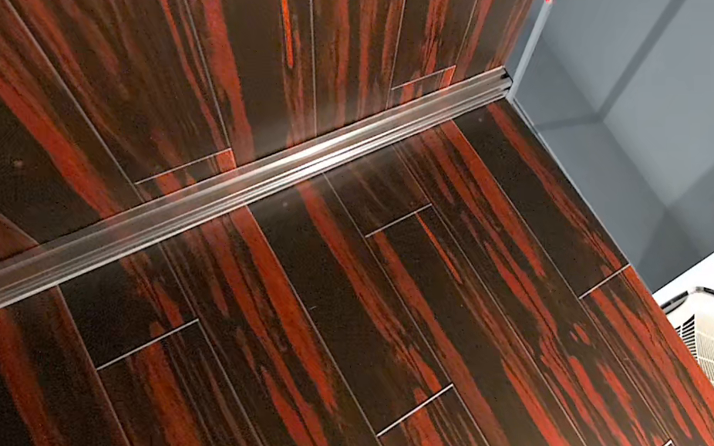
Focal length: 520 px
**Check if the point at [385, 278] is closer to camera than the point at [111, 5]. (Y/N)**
N.

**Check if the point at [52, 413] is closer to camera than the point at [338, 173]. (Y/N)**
Y.

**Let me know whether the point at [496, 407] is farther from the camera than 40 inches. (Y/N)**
N.

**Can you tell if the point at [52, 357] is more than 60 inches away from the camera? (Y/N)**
N.

